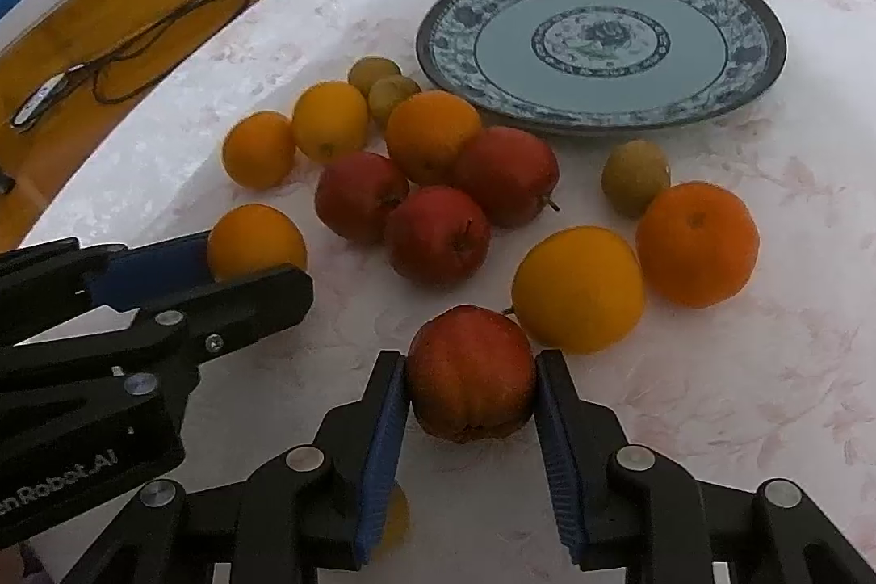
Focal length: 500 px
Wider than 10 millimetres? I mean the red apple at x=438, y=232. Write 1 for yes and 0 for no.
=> 1
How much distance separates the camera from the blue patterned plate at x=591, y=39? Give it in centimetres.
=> 22.4
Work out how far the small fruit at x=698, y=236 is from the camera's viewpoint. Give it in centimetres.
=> 12.1
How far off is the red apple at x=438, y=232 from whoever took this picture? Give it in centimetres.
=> 14.1
